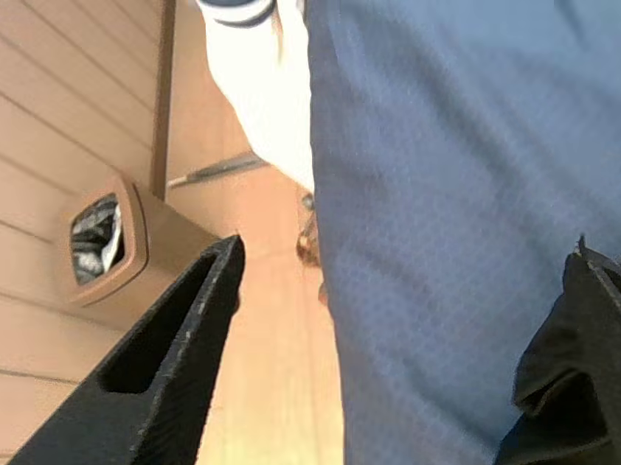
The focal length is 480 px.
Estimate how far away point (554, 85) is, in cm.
28.3
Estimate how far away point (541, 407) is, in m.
0.225
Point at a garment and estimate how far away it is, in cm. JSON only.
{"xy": [530, 124], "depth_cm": 28.0}
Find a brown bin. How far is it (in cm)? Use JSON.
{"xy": [163, 240], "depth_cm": 94.3}
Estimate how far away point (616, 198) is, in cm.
25.3
